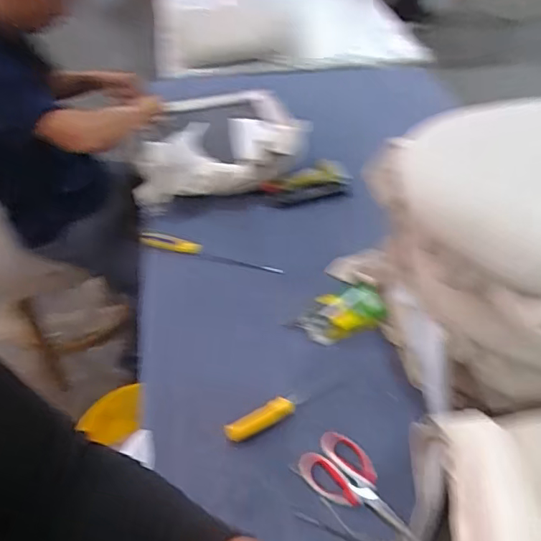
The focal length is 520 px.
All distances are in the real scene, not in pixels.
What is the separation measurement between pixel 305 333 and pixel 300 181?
0.472 m

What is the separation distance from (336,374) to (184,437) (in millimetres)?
285

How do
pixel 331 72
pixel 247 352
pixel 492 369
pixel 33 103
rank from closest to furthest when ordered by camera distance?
pixel 492 369 → pixel 247 352 → pixel 33 103 → pixel 331 72

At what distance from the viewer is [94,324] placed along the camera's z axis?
198.6 cm

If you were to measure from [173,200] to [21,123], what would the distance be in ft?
1.406

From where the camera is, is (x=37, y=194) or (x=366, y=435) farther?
(x=37, y=194)

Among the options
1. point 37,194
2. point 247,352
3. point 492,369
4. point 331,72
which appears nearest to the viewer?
point 492,369

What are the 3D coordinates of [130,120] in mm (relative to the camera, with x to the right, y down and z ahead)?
(-360, -384, 1335)

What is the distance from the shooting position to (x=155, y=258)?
1175 millimetres

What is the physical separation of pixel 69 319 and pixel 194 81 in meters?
1.029

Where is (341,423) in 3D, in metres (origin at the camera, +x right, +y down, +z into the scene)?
(0.116, 0.252, 0.856)

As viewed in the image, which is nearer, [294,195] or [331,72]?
[294,195]

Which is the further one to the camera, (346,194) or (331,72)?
(331,72)

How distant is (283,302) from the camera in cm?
106.5

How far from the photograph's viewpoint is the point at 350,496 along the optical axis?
2.581ft

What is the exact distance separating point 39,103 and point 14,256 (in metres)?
0.461

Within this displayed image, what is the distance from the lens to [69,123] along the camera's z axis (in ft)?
3.597

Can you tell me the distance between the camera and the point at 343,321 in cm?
100.4

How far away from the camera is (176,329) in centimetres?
103.2

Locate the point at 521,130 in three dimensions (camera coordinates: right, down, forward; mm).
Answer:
(430, -240, 891)

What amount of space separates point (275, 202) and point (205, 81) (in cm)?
85.7

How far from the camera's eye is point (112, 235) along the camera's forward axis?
1425 mm

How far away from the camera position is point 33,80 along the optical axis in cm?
125.2
